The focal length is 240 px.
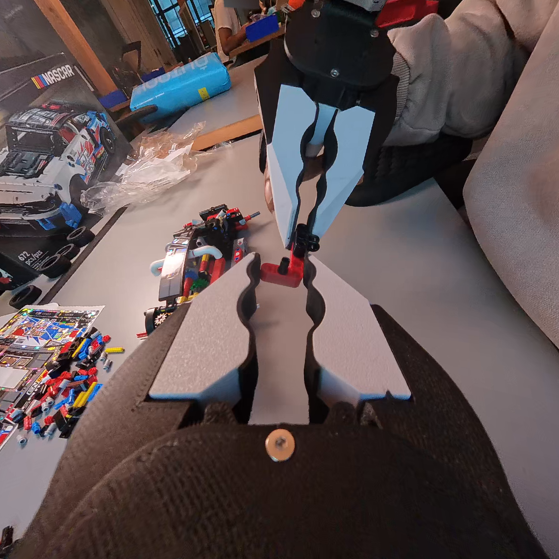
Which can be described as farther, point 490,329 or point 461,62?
point 461,62

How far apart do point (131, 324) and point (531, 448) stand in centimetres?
35.7

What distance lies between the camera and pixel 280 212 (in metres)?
0.15

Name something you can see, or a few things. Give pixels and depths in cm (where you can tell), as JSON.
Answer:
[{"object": "grey table", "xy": [384, 271], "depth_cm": 22.8}, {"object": "red L-shaped beam", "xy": [279, 273], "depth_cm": 13.0}, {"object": "sticker sheet", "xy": [34, 334], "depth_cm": 33.7}, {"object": "partly built car chassis", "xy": [200, 262]}]

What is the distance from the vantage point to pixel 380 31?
16.0 centimetres

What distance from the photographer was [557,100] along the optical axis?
0.494 ft

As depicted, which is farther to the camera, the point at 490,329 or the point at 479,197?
the point at 479,197

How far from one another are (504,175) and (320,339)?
0.680ft

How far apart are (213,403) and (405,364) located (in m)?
0.06

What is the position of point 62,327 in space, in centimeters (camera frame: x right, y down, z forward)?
(-29.4, 6.6, 33.3)

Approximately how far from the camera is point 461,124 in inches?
10.08

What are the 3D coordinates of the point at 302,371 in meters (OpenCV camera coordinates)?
(0.019, 0.073, 0.192)

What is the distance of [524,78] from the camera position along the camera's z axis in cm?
17.3

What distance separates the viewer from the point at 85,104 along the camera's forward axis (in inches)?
21.25

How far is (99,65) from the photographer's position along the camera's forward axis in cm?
322.7

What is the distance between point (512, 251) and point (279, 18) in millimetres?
3198

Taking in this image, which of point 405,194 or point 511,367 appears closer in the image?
point 511,367

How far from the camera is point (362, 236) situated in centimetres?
26.6
